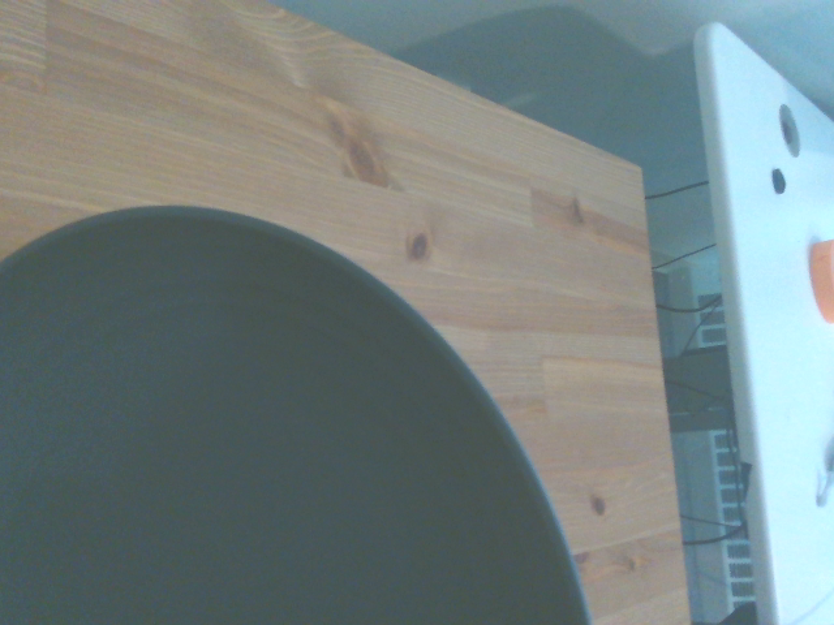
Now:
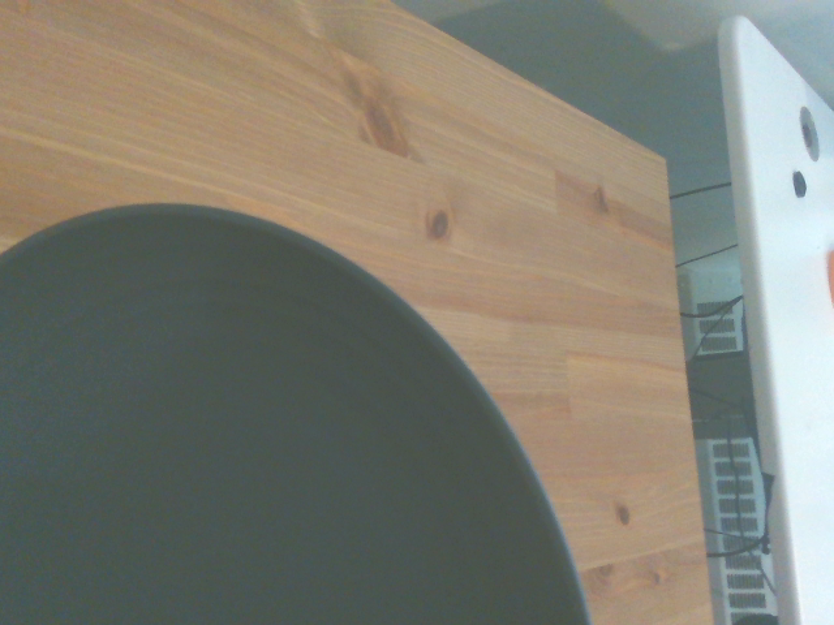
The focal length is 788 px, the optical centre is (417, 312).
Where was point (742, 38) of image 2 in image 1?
[717, 44]
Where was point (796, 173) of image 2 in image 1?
[775, 171]
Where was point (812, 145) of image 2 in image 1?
[792, 141]
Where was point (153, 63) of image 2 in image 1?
[154, 124]
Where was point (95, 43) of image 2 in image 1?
[103, 111]
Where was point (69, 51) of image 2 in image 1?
[81, 120]
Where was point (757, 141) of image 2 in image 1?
[734, 143]
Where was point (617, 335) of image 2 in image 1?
[592, 338]
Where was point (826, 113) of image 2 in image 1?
[808, 109]
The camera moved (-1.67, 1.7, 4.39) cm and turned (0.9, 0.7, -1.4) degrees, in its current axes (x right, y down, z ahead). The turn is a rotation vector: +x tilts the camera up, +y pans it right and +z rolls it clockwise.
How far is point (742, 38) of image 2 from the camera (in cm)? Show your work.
Same point in image 1: (717, 44)
Lens distortion: small
Corrected for the turn = (717, 44) rotated by (-0.9, -0.7, 1.4) degrees = (711, 66)
Parallax in x = 711 - 742 = -31 px
Pixels from centre = 711 - 417 = 294 px
Depth = (focal length · move right - pixels from centre · move ahead) / parallax = (788 · (-1.67) - 294 · 4.39) / (-31) = (-1315.96 - 1290.66) / (-31) = -2606.62 / (-31) = 84.1 cm
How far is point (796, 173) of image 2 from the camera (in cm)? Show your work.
Same point in image 1: (775, 171)
Lens distortion: small
Corrected for the turn = (775, 171) rotated by (-0.9, -0.7, 1.4) degrees = (766, 193)
Parallax in x = 766 - 796 = -30 px
Pixels from centre = 766 - 417 = 349 px
Depth = (focal length · move right - pixels from centre · move ahead) / parallax = (788 · (-1.67) - 349 · 4.39) / (-30) = (-1315.96 - 1532.11) / (-30) = -2848.07 / (-30) = 94.9 cm
